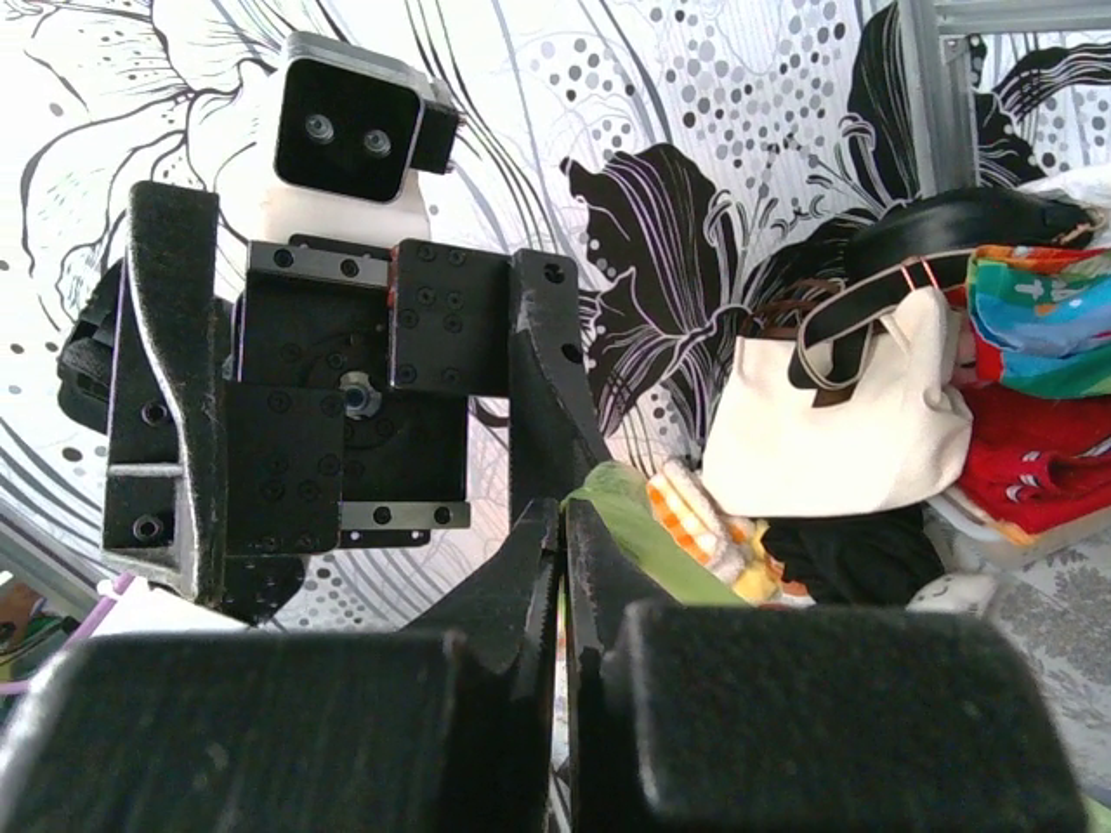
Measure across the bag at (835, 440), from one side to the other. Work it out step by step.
Real size ~ 21.0 cm
Edge pixels: (820, 306), (844, 515)
Size in the image = sqrt((844 - 820)**2 + (515 - 306)**2) = 210 px
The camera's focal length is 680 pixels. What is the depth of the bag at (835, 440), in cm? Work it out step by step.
Depth = focal length * real size / size in the image = 680 * 21.0 / 210 = 68.0 cm
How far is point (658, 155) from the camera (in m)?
0.681
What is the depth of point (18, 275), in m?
0.543
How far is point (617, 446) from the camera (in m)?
0.843
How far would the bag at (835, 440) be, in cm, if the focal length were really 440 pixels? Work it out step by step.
Depth = focal length * real size / size in the image = 440 * 21.0 / 210 = 44.0 cm
